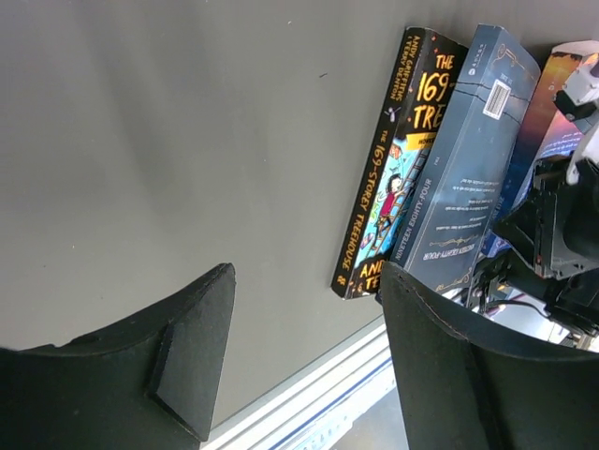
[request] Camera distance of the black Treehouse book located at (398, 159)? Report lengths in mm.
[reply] Around 256mm.
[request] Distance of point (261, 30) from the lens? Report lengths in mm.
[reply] Around 181mm.
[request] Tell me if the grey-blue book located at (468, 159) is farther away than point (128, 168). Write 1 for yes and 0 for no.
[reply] 1
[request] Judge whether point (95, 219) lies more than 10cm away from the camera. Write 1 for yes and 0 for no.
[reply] 1
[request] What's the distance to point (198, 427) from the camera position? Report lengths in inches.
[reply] Around 4.0in.
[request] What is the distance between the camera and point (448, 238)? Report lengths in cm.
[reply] Around 30.6cm.
